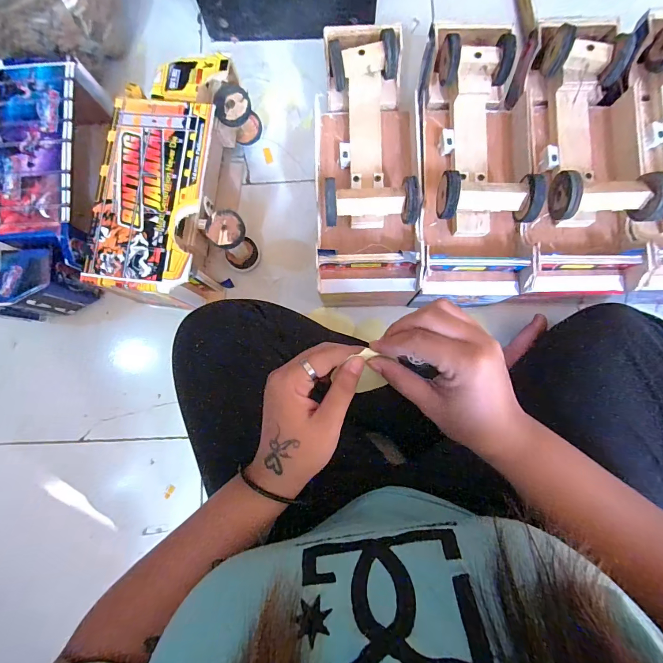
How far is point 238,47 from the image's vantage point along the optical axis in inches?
23.66

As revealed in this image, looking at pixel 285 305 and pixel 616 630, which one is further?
pixel 285 305

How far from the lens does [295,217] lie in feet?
1.865

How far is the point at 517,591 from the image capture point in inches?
6.57

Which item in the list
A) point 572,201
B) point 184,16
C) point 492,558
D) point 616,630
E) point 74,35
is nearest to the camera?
point 616,630

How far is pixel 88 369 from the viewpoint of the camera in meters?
0.553

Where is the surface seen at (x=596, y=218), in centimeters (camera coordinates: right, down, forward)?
(33.0, -14.1, 43.7)

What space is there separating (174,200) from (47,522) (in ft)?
1.842

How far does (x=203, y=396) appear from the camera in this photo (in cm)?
42.0

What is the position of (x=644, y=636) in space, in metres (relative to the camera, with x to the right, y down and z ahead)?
(0.129, 0.125, 0.144)

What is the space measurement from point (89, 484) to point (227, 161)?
1.823ft

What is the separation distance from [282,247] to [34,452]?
507 mm

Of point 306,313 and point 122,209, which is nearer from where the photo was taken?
point 122,209

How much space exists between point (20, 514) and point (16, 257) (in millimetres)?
406

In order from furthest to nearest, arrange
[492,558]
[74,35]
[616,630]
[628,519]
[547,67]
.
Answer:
1. [74,35]
2. [547,67]
3. [628,519]
4. [492,558]
5. [616,630]

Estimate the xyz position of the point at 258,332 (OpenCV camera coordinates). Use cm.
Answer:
(-8.7, 0.1, 41.5)

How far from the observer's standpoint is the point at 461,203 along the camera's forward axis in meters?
0.400

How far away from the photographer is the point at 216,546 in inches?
9.72

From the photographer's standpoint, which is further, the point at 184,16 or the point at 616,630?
the point at 184,16

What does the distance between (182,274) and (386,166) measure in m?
0.298

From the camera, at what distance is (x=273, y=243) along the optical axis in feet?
1.855

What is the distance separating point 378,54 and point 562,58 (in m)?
0.218

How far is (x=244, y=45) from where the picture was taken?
1.976 feet
